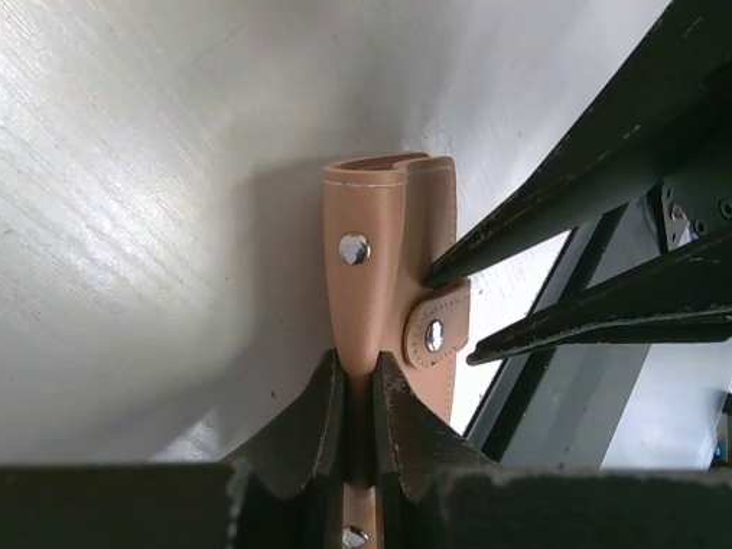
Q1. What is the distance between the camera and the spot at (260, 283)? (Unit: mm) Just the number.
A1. 140

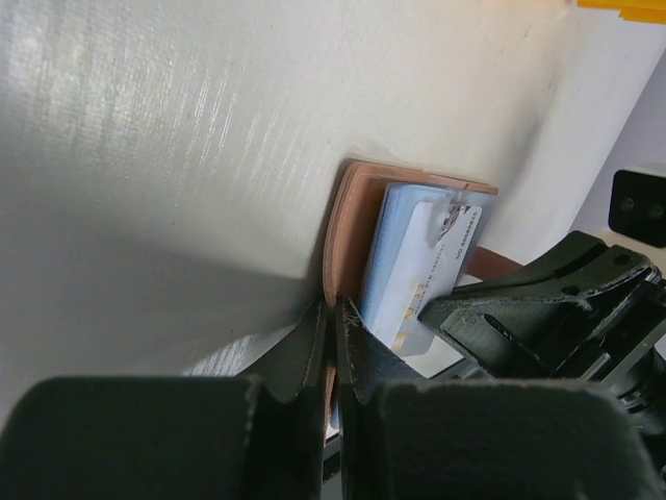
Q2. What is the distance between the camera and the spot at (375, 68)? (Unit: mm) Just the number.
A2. 118

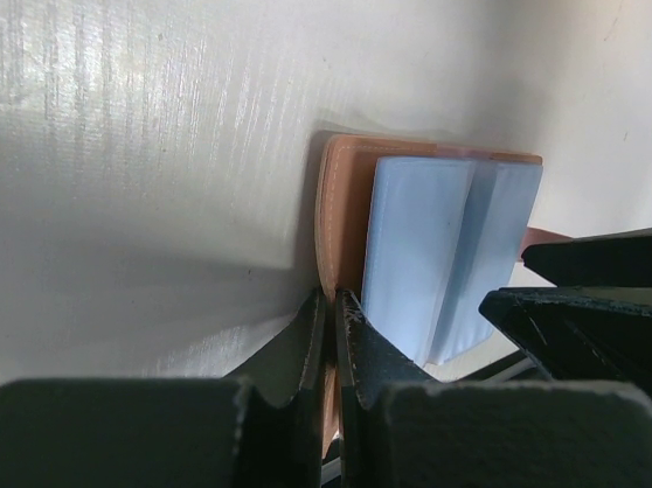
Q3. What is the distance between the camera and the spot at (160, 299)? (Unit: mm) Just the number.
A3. 111

